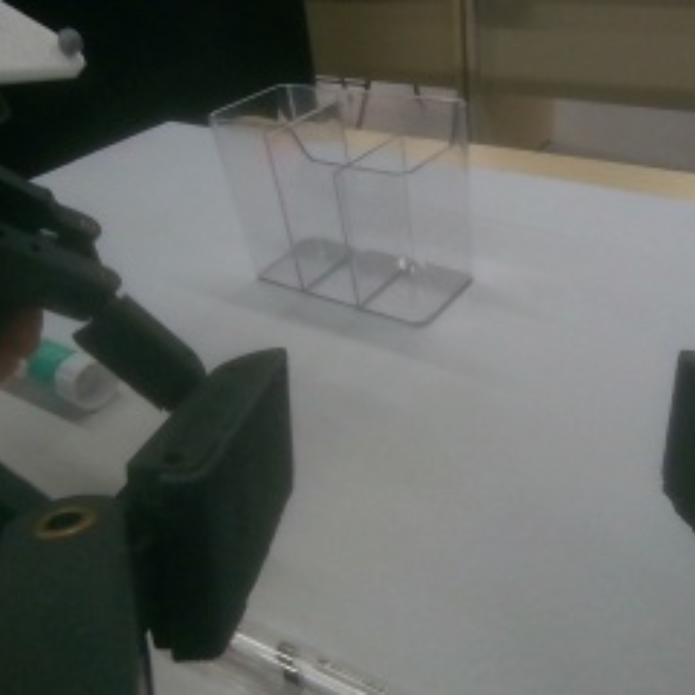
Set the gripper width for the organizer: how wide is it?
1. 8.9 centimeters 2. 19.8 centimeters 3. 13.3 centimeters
3. 13.3 centimeters
